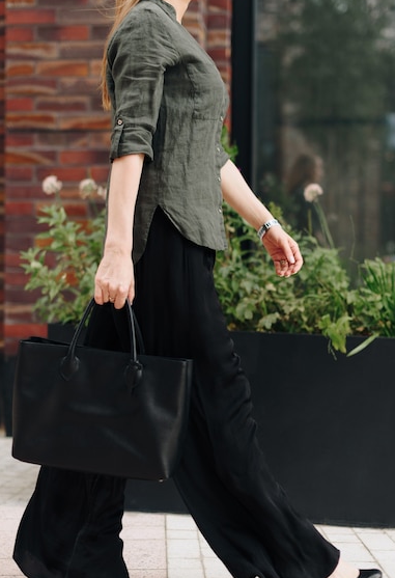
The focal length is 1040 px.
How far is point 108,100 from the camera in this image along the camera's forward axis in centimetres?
300

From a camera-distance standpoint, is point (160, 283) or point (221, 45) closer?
point (160, 283)

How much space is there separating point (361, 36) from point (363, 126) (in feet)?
1.62

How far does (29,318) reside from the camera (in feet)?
18.2

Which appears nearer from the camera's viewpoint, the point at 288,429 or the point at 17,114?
the point at 288,429

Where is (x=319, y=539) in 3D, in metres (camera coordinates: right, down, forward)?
(0.33, 0.67, 2.77)

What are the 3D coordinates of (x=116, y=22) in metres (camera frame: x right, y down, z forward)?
(-0.22, -0.73, 2.83)

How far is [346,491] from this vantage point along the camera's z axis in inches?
152

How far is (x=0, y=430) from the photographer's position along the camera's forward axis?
18.8ft

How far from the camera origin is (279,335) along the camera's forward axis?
3917mm

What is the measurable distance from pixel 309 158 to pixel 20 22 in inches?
69.6

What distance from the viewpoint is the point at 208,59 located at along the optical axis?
9.15ft

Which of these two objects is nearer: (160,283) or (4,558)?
(160,283)

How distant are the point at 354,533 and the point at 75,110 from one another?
9.14 feet

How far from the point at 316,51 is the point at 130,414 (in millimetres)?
3763

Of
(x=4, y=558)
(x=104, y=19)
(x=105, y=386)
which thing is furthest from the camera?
(x=104, y=19)

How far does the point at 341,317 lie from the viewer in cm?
399

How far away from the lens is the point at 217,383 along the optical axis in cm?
280

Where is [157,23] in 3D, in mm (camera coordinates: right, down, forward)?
(-103, -678, 2654)

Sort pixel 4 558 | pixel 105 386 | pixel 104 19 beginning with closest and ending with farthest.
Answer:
pixel 105 386 → pixel 4 558 → pixel 104 19

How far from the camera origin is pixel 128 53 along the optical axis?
2.64 m

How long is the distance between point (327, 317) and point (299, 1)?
2.65 metres

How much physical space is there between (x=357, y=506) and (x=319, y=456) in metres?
0.24
